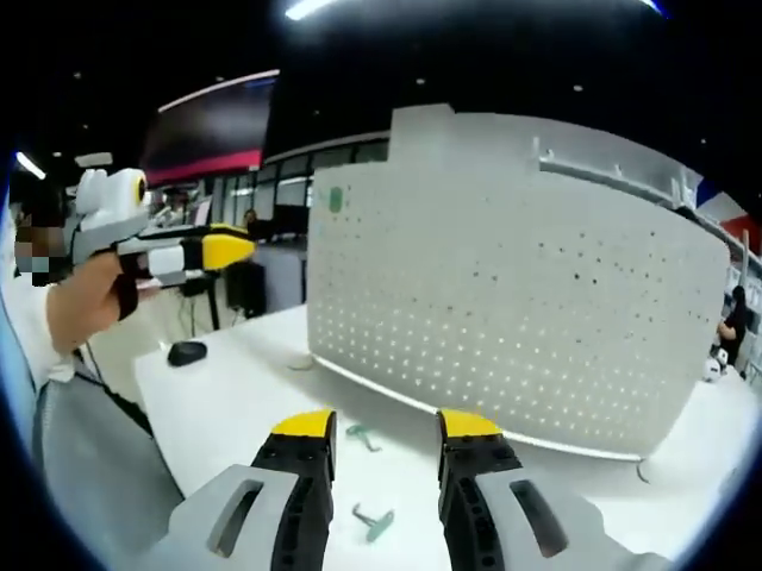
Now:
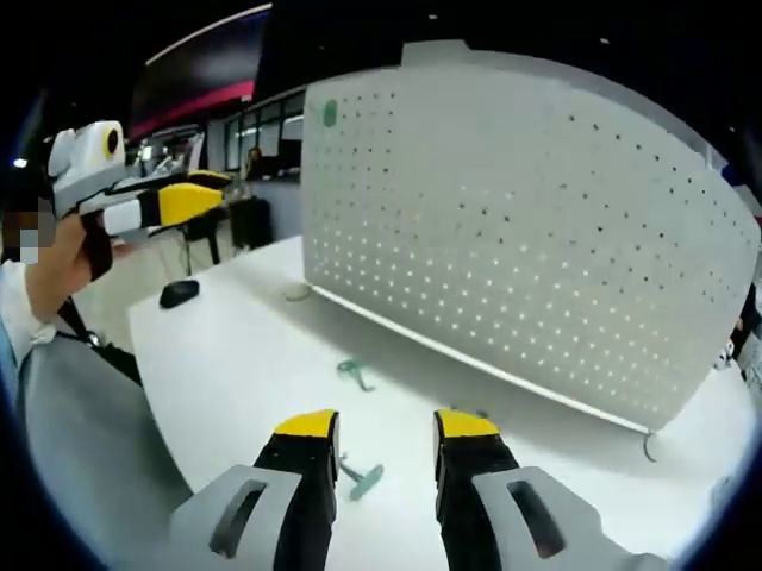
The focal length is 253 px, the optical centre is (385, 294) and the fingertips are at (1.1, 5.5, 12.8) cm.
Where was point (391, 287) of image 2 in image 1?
[392, 355]
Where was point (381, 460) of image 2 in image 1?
[391, 508]
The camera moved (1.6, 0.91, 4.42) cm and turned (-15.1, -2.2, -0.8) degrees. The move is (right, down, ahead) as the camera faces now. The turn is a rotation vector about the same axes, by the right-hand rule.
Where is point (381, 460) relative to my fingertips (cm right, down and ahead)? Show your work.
Same point in image 1: (391, 508)
Lens distortion: too large to triangulate
Depth ≈ 20.8 cm
Right of the camera ≈ -0.4 cm
Down from the camera ≈ 16.2 cm
From the fingertips = (right, down, depth) − fingertips = (-0.4, 16.2, 20.8) − (1.1, 5.5, 12.8) = (-1.5, 10.7, 8.0) cm
If I closed now, would that point be between the fingertips? no
